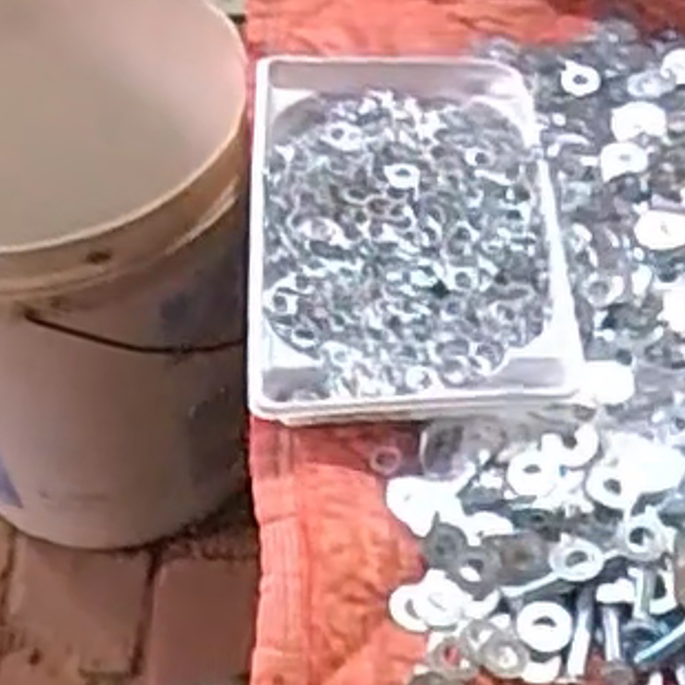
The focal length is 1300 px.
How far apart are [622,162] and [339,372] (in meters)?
0.206

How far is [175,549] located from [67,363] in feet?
0.839

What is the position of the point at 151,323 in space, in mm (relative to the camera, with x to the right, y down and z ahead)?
(-121, -12, 819)

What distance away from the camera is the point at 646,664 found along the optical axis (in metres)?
0.529

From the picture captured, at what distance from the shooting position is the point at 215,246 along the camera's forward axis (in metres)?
0.809

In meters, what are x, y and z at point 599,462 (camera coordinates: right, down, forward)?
(0.112, 0.053, 0.569)

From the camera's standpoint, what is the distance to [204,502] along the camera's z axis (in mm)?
987

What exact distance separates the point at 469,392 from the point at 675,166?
0.185m

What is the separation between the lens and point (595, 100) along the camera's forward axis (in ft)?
2.390

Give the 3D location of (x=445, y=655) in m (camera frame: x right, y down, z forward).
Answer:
(0.042, 0.128, 0.532)

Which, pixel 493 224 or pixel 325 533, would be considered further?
pixel 493 224

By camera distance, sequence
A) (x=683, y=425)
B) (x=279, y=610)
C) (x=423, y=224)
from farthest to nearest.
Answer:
(x=423, y=224)
(x=683, y=425)
(x=279, y=610)

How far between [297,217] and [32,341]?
245 millimetres

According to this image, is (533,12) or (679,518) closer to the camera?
(679,518)

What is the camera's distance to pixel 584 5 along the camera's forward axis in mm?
799

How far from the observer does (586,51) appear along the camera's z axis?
758mm

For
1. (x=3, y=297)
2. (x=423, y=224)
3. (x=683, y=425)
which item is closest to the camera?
(x=683, y=425)

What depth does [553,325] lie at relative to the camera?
60.9 centimetres

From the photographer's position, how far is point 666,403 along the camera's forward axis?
0.587 meters

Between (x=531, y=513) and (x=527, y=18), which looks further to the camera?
(x=527, y=18)

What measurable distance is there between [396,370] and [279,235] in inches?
3.74

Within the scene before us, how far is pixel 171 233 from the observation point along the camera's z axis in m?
0.783

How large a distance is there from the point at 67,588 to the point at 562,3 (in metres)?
0.579
